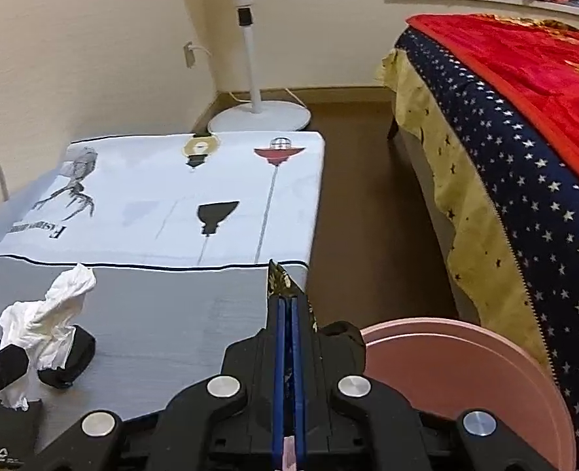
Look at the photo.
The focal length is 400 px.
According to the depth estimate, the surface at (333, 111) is 162.7 centimetres from the camera.
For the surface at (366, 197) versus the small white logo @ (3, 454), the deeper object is the surface at (366, 197).
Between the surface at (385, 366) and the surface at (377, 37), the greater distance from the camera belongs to the surface at (377, 37).
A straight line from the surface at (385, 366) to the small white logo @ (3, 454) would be 36.5 centimetres long.
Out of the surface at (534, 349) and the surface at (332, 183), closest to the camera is the surface at (534, 349).
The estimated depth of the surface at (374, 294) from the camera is 88.0 centimetres.
